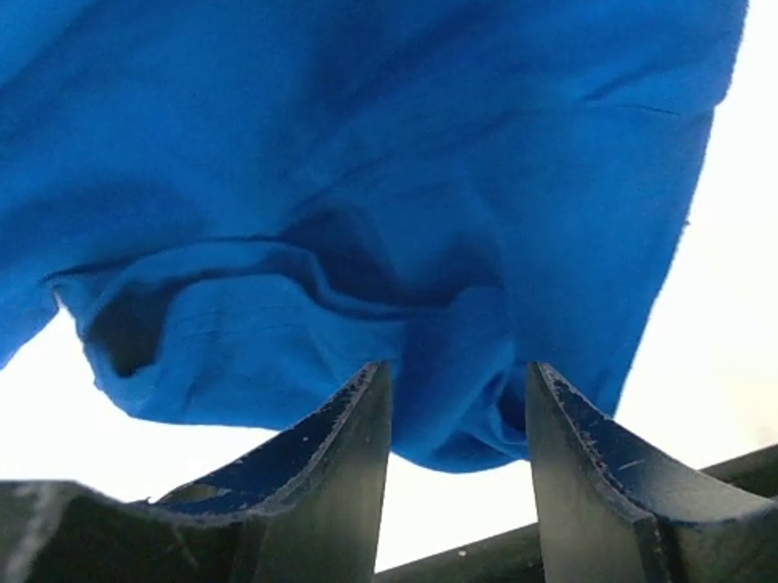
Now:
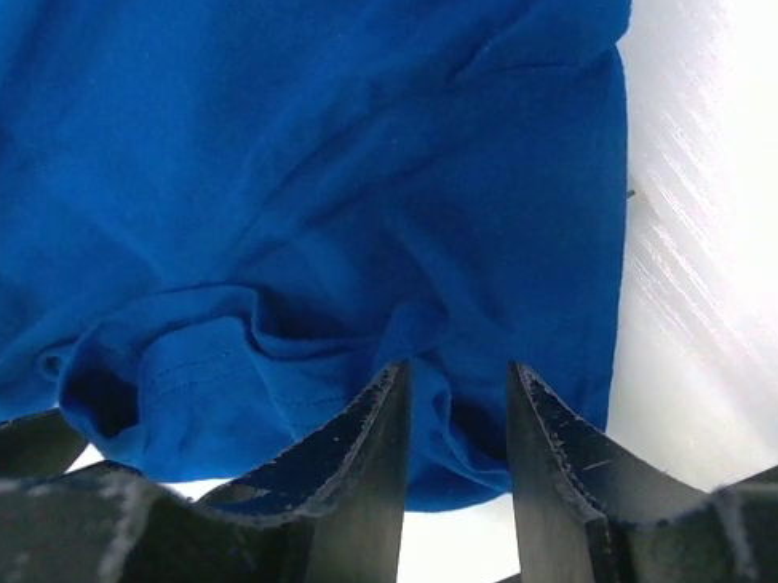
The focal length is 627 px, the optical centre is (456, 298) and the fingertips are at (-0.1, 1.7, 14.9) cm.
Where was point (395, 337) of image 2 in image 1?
[457, 314]
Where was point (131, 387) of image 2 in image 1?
[156, 326]
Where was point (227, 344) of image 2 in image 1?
[267, 299]
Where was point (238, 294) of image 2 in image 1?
[292, 253]
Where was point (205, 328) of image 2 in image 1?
[245, 281]
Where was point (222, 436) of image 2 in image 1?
[241, 387]
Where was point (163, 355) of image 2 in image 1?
[193, 301]
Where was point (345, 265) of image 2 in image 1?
[416, 242]
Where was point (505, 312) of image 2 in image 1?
[563, 303]
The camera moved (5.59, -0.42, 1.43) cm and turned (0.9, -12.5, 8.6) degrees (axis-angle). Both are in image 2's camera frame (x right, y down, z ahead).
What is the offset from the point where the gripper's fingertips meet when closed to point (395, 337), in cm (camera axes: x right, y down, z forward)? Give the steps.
Match in image 1: (457, 314)
Lens distortion: small
With the camera's turn undone = (457, 314) rotated by (-0.9, 12.5, -8.6) degrees = (599, 314)
Parallax in x = 599 - 395 = 204 px
Pixels from centre = 599 - 456 = 143 px
Depth = (focal length · move right - pixels from centre · move ahead) / parallax = (627 · 5.59 - 143 · 1.43) / 204 = (3504.93 - 204.49) / 204 = 3300.44 / 204 = 16.2 cm
Right of the camera = (x - centre x) · depth / focal length = (395 - 456) · 16.2 / 627 = -1.6 cm
Down from the camera = (y - centre y) · depth / focal length = (337 - 298) · 16.2 / 627 = 1.0 cm
Offset = (right, down, depth) - fingertips = (-1.6, 1.0, 16.2) - (-0.1, 1.7, 14.9) = (-1.5, -0.7, 1.3) cm
Between the fingers? maybe
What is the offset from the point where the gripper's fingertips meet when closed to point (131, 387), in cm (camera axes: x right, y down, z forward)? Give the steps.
Match in image 1: (156, 326)
Lens distortion: small
With the camera's turn undone = (156, 326) rotated by (-0.9, 12.5, -8.6) degrees = (317, 365)
Parallax in x = 317 - 131 = 186 px
Pixels from centre = 317 - 456 = -139 px
Depth = (focal length · move right - pixels from centre · move ahead) / parallax = (627 · 5.59 - (-139) · 1.43) / 186 = (3504.93 - (-198.77)) / 186 = 3703.7 / 186 = 19.9 cm
Right of the camera = (x - centre x) · depth / focal length = (131 - 456) · 19.9 / 627 = -10.3 cm
Down from the camera = (y - centre y) · depth / focal length = (387 - 298) · 19.9 / 627 = 2.8 cm
Offset = (right, down, depth) - fingertips = (-10.3, 2.8, 19.9) - (-0.1, 1.7, 14.9) = (-10.2, 1.1, 5.0) cm
Between the fingers? no
